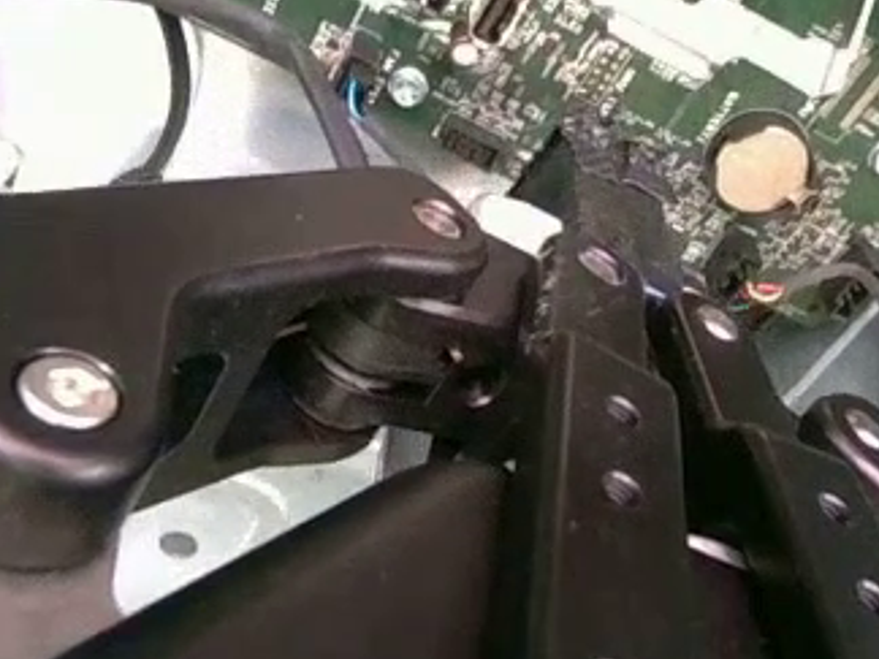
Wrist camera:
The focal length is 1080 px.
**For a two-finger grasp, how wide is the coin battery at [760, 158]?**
22 millimetres

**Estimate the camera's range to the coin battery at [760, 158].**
219 millimetres

